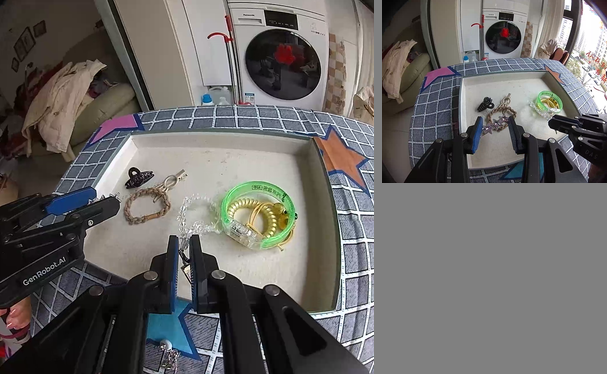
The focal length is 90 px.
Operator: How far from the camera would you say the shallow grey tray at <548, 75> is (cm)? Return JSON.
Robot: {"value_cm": 26.3}
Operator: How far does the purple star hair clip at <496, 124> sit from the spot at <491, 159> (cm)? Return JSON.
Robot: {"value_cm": 7.0}
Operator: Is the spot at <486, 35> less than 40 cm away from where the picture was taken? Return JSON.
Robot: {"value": false}
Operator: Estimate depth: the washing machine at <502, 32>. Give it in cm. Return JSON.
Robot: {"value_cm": 89.6}
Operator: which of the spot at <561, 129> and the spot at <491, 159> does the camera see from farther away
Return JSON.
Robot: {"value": "spot at <491, 159>"}
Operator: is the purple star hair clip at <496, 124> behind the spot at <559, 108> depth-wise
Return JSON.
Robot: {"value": false}
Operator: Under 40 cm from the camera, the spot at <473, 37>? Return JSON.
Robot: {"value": false}
